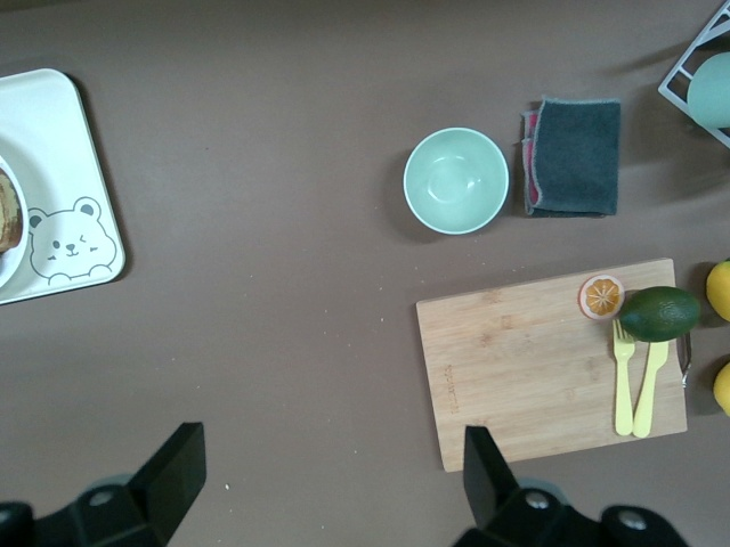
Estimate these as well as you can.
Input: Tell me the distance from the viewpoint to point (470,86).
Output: It's 539 mm away.
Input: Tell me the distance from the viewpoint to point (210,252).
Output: It's 570 mm away.
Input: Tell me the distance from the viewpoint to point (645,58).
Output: It's 532 mm away.
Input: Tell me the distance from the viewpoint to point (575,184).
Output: It's 528 mm away.
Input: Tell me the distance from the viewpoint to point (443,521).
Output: It's 617 mm away.
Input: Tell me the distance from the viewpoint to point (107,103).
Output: It's 547 mm away.
